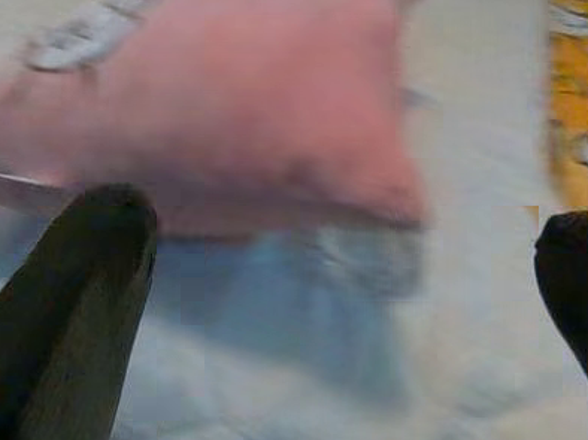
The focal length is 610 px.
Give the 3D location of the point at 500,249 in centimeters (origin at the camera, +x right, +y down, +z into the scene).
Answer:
(14.5, 2.1, 43.0)

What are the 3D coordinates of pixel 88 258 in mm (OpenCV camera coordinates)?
(-26, 5, 76)

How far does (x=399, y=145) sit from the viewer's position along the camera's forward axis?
277mm

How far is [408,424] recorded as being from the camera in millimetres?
325

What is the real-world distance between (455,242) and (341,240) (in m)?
0.086

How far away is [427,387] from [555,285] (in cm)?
25.2

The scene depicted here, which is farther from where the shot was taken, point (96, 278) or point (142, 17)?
point (142, 17)

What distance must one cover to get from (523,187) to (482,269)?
0.135 meters

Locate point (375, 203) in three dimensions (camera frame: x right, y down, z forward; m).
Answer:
(0.035, -0.007, 0.263)

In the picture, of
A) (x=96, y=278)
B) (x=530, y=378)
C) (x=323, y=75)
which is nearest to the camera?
(x=96, y=278)

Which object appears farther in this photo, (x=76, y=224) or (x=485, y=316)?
(x=485, y=316)

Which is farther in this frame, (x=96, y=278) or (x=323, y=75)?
(x=323, y=75)

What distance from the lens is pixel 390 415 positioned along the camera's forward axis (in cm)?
32.7

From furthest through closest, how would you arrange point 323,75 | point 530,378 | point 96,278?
point 530,378
point 323,75
point 96,278

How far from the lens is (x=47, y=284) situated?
7.0 cm

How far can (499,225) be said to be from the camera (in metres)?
0.455

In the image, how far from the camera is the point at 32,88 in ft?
0.999

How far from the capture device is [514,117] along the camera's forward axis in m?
0.630

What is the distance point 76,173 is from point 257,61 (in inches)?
4.08

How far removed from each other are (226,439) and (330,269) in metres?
0.118

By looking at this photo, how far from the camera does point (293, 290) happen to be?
0.370 meters

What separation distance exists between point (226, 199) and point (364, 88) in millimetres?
84

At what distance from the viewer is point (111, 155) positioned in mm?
289
